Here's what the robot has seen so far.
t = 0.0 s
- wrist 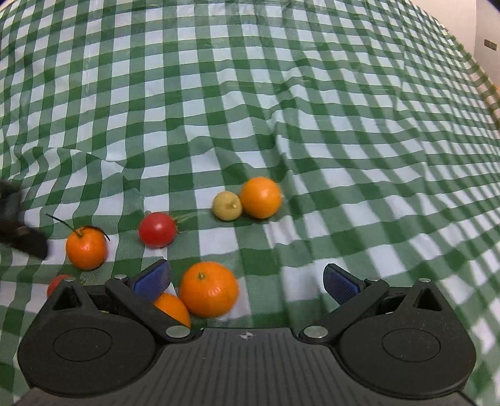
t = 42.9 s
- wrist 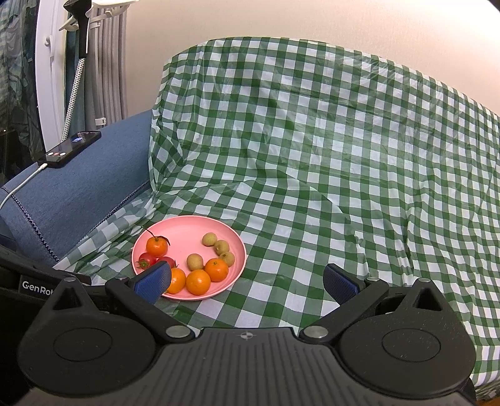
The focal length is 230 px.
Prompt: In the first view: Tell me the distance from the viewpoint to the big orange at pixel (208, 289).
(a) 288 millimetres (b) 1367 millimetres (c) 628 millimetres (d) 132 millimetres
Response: (d) 132 millimetres

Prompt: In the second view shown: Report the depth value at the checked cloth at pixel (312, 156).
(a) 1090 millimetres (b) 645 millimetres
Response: (b) 645 millimetres

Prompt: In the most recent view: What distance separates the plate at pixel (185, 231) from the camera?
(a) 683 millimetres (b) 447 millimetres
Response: (b) 447 millimetres

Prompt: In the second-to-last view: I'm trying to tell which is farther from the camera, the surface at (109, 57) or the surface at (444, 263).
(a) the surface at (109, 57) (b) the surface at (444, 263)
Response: (a) the surface at (109, 57)

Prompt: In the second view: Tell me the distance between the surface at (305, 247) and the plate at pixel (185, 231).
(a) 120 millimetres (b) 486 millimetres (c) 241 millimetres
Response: (c) 241 millimetres

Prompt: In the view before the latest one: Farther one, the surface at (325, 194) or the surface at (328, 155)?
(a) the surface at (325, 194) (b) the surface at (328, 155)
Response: (b) the surface at (328, 155)

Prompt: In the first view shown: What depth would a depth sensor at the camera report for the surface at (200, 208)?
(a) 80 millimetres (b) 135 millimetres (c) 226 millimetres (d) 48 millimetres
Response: (c) 226 millimetres

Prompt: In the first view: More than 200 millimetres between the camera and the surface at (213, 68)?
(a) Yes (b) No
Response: (a) Yes

